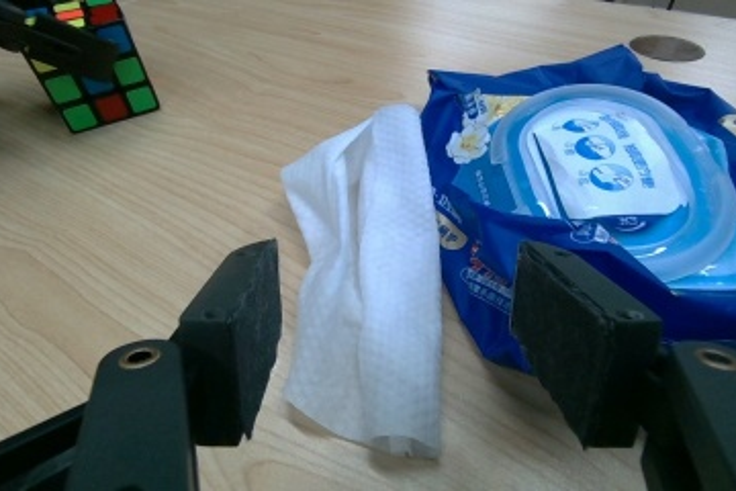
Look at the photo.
If the gripper traveled in a straight line from the camera to each object, which trip would be shorter, the cube @ column 107, row 107 or the wipe?
1) the wipe
2) the cube
1
Suppose the frame were flipped horizontally; would the wipe then be rightward of the cube @ column 107, row 107?
1) no
2) yes
1
Which of the two gets the larger horizontal pixel coordinate, the cube @ column 107, row 107 or the wipe?
1) the cube
2) the wipe
2
If a portrait-mode effect kept the foreground crisp and blurred the background, which of the wipe or the cube @ column 107, row 107 would end up blurrier?
1) the cube
2) the wipe
1
